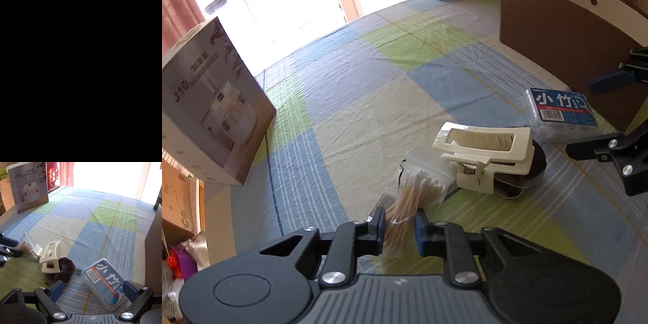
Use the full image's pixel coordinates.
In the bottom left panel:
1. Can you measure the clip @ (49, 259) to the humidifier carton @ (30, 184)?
31.1 centimetres.
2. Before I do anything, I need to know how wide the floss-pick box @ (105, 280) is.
5.6 centimetres.
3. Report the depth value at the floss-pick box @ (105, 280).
18.8 centimetres.
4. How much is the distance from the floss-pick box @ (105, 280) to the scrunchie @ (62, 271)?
7.5 centimetres.
